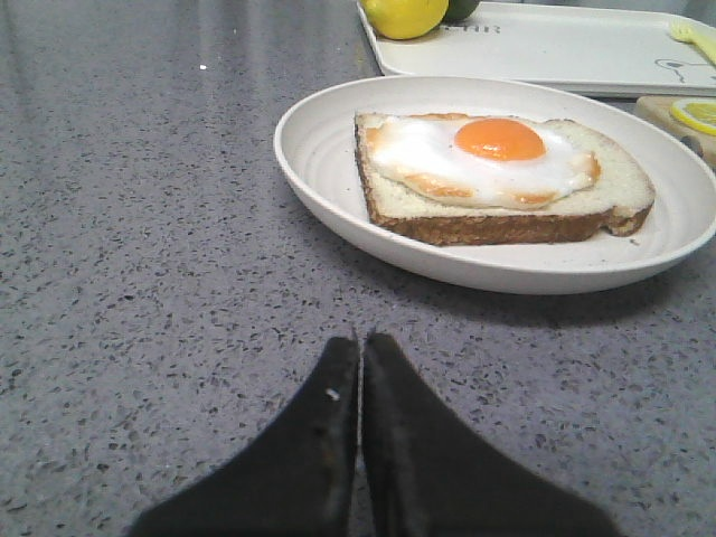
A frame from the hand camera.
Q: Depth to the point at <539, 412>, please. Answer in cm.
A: 16.6
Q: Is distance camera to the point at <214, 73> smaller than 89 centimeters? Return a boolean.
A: True
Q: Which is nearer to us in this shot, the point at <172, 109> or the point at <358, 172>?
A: point at <358, 172>
